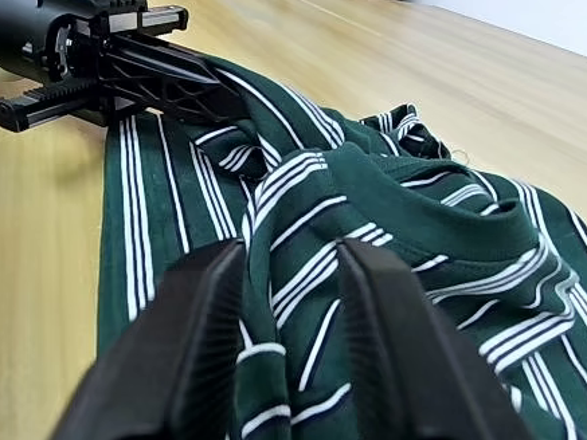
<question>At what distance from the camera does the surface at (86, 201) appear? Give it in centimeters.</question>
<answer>18.6 centimeters</answer>
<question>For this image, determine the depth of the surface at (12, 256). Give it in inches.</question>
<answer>6.2 inches</answer>
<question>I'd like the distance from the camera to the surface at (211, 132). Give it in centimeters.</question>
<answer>20.5 centimeters</answer>
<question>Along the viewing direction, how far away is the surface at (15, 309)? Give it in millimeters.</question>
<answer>137 millimeters</answer>
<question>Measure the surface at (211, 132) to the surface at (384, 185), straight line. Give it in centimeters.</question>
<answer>9.7 centimeters</answer>
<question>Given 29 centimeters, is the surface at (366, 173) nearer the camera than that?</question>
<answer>yes</answer>
